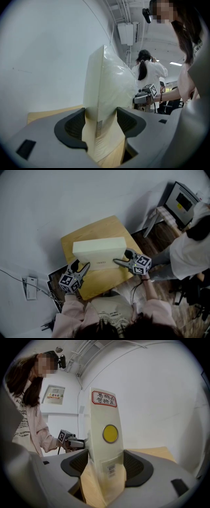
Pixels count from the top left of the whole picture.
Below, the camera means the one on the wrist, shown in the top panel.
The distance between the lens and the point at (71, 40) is thirty-two centimetres.
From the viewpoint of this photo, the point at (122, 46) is two hundred thirty-four centimetres away.
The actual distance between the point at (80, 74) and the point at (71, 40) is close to thirty-four centimetres.
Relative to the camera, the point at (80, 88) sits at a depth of fifty-two centimetres.
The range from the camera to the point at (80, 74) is fifty centimetres.
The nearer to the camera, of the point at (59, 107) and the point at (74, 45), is the point at (59, 107).
